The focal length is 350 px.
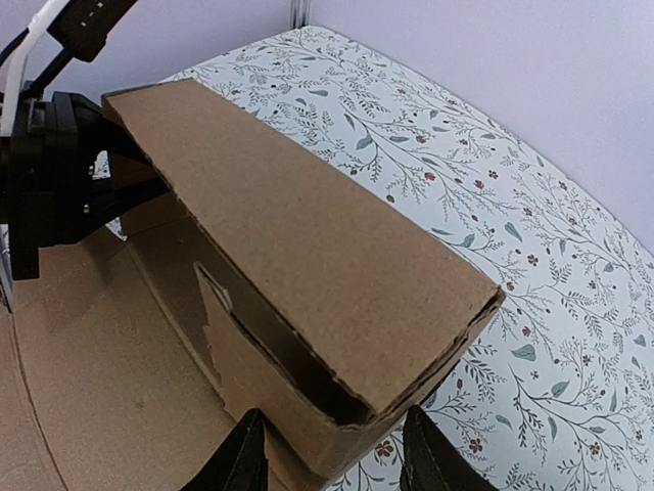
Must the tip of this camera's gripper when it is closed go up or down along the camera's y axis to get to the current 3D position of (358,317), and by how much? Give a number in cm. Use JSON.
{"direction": "up", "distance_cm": 3.9}

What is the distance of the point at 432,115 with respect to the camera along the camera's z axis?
0.519 meters

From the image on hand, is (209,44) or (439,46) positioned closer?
(439,46)

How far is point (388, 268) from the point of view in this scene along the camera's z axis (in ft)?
0.249

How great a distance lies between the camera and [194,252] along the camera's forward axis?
18.8 centimetres

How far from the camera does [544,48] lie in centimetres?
40.6

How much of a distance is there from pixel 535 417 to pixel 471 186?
29.9 cm

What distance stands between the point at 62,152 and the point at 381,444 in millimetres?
294

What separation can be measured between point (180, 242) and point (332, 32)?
65.9 cm

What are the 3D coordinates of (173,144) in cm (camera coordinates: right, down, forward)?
(-5.0, -3.2, 10.3)

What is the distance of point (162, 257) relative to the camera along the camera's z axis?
0.183 metres

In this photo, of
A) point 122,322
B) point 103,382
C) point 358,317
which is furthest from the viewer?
point 122,322

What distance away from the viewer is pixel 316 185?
0.315ft

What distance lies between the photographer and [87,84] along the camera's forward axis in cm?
43.3

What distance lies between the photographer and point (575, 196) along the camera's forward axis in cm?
46.6

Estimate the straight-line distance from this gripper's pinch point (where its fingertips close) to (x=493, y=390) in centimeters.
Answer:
27.1

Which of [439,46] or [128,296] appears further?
[439,46]

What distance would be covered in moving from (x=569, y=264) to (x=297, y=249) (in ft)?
1.491

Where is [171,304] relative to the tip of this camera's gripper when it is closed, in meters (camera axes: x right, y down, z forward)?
(-0.082, -0.021, 0.072)

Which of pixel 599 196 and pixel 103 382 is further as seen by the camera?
pixel 599 196

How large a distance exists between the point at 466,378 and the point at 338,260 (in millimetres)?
286

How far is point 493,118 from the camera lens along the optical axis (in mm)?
546

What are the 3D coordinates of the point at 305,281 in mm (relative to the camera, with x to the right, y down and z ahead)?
(-5, 8, 69)

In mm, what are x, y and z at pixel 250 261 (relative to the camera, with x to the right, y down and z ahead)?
(-16, 4, 70)

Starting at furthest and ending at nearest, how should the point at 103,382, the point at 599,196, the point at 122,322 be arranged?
1. the point at 599,196
2. the point at 122,322
3. the point at 103,382

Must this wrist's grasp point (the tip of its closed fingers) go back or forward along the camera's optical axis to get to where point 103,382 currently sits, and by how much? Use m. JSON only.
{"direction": "forward", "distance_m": 0.039}

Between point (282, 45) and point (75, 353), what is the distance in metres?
0.637
